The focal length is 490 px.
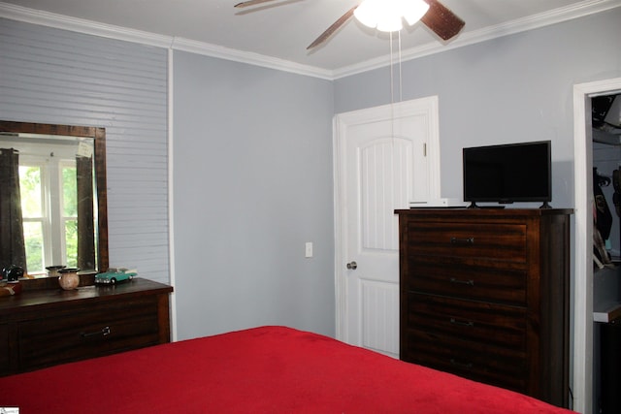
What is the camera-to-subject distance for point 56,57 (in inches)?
110

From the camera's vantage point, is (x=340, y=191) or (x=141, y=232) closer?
(x=141, y=232)

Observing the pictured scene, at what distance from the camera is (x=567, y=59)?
280 cm

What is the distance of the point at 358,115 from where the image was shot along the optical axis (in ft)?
12.8

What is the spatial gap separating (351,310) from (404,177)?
3.89ft

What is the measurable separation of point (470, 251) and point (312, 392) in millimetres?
1505

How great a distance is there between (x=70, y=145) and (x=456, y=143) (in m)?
2.42

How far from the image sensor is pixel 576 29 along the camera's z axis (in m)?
2.76

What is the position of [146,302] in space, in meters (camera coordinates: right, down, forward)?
(-0.89, 0.52, 2.66)

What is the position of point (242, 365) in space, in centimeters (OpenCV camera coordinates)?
(-25, 58, 179)

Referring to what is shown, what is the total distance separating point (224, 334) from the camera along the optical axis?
7.29 ft

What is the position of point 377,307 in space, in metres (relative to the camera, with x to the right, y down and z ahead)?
(0.52, 0.78, 3.81)

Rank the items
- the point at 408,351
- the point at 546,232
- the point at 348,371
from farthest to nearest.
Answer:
the point at 408,351, the point at 546,232, the point at 348,371

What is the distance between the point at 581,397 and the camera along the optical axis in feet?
9.07

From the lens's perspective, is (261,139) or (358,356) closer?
(358,356)

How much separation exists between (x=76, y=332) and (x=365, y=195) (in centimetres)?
228

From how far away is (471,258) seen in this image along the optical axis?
2.71 m

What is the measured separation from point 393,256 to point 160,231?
169 centimetres

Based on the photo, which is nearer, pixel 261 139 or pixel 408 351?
pixel 408 351

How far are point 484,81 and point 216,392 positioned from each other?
2.55 meters

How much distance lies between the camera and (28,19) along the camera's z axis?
268cm

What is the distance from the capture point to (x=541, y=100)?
2.90m

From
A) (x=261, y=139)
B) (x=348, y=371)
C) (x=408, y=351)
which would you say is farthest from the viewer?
(x=261, y=139)
